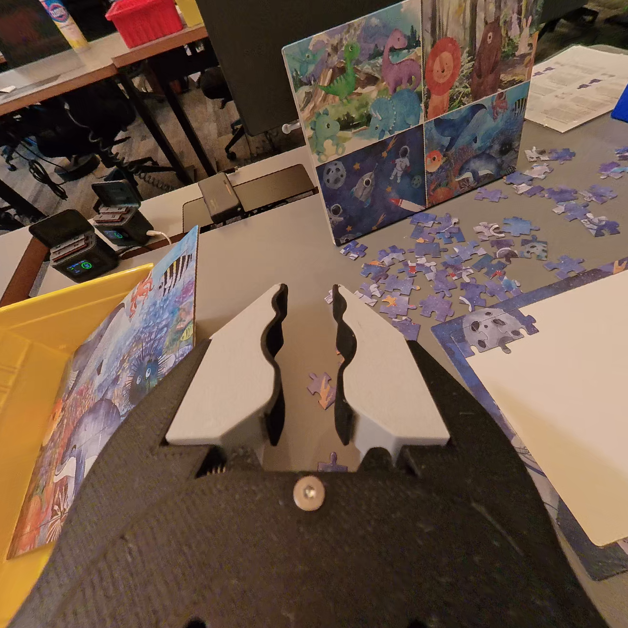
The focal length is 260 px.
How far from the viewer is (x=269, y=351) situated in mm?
91

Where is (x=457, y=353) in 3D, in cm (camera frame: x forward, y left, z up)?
(28.1, -15.3, -4.2)

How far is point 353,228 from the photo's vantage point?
383mm

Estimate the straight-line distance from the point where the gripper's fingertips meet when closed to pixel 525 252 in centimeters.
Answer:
32.3

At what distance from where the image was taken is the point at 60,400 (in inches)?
12.57

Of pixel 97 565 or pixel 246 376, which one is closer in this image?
pixel 97 565

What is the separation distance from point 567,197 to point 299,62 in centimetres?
38.8

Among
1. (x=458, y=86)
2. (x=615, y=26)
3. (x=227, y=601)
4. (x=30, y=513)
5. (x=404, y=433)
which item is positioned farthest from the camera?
(x=615, y=26)

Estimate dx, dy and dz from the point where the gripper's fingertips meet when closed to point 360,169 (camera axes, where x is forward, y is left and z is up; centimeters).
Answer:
(19.0, -6.0, 17.3)

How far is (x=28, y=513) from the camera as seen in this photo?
255 mm

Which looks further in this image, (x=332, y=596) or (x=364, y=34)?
(x=364, y=34)

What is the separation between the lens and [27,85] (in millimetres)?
1213

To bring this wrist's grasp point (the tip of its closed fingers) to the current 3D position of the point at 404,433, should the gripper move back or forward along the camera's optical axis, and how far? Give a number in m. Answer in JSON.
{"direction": "back", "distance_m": 0.088}

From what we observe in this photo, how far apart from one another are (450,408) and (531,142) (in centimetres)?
57.7

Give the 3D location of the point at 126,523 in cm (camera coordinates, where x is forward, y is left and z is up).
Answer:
(4.9, 3.5, -3.9)

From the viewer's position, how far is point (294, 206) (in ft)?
1.529

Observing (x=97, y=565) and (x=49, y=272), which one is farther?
(x=49, y=272)

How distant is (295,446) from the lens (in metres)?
0.262

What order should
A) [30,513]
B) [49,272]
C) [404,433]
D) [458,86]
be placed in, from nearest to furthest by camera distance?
[404,433] < [30,513] < [458,86] < [49,272]

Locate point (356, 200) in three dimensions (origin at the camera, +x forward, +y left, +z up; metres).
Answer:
(0.362, -0.058, 0.156)

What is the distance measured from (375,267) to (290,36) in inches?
10.54

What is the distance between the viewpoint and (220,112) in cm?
257.5

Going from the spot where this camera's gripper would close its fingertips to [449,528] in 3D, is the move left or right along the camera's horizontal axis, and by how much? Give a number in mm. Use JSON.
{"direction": "right", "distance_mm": 24}

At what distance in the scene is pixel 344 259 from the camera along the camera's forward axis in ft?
1.244

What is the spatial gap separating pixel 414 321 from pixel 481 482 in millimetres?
268

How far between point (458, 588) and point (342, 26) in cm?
39.9

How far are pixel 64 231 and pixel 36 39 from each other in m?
2.174
